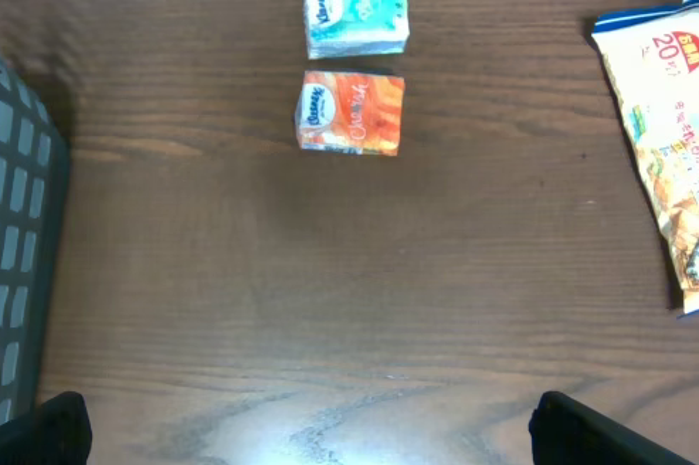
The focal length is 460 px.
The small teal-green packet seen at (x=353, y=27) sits 0.333 meters from the camera.
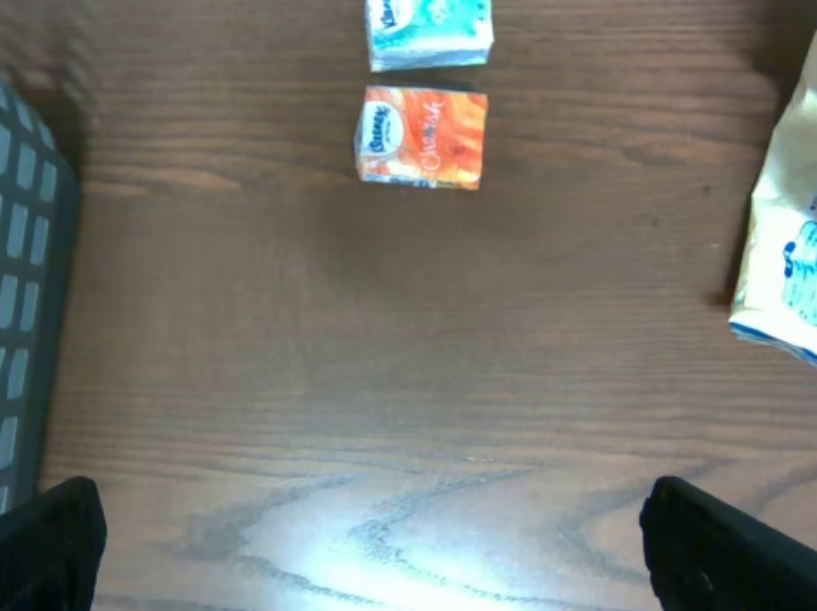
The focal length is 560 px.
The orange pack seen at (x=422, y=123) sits 0.328 meters from the camera.
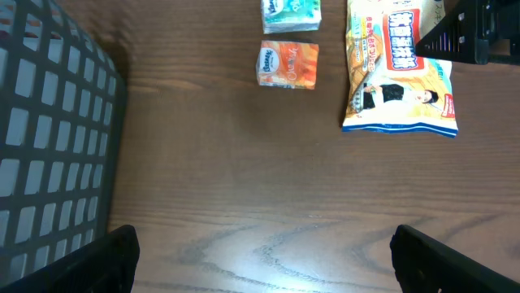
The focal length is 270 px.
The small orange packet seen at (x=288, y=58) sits 0.328 meters from the camera.
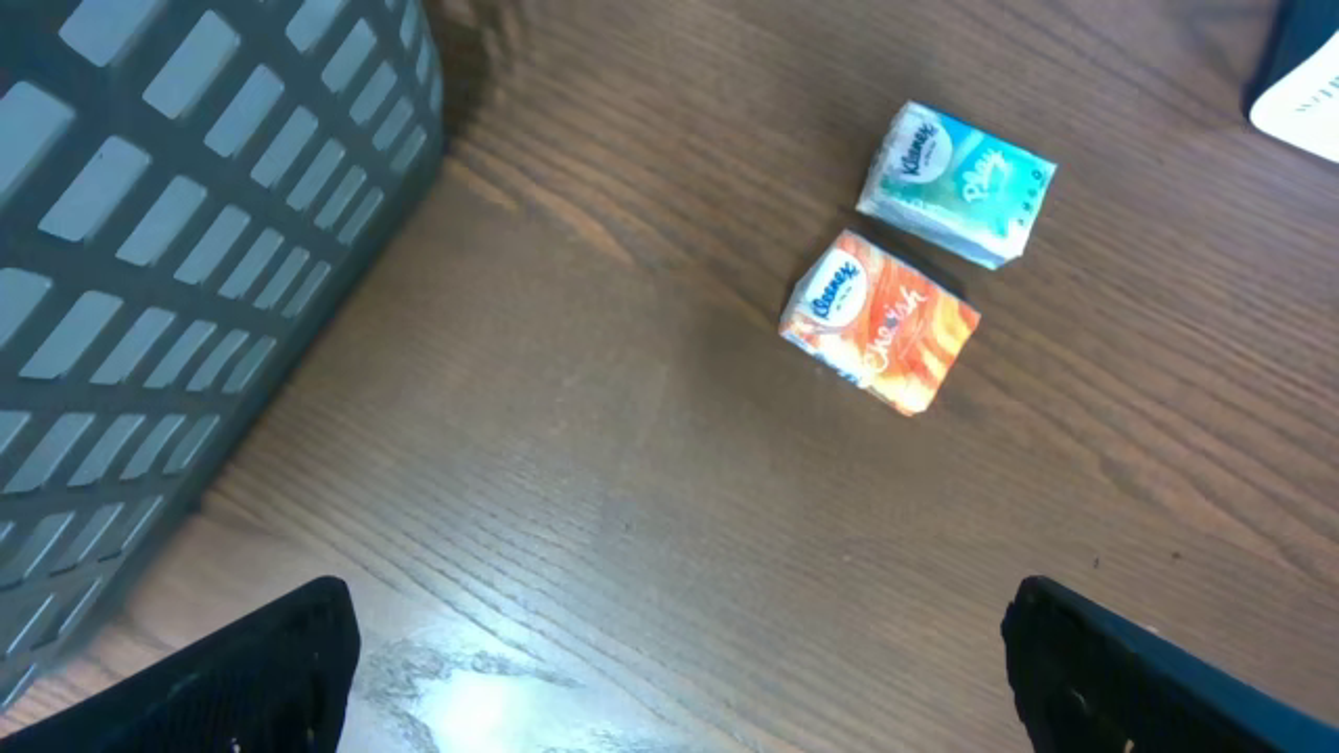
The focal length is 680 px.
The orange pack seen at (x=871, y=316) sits 0.299 meters from the camera.
